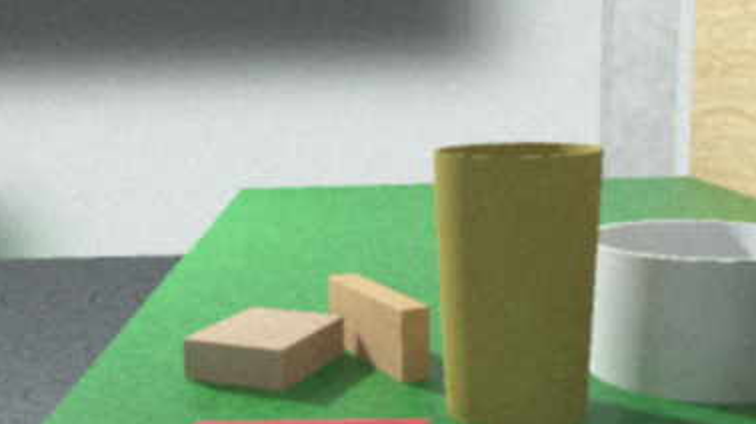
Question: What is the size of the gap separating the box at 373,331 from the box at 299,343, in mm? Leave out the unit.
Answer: 5

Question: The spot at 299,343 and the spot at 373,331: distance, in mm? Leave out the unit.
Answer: 66

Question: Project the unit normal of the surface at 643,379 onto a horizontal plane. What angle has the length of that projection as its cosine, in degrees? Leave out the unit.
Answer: 8

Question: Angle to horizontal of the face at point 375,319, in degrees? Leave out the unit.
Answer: 90

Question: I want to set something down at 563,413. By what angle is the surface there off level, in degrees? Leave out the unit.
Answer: 87

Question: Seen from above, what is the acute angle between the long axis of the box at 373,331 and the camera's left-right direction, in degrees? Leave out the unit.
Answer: 64

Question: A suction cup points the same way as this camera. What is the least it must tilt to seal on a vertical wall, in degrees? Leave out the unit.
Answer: 9

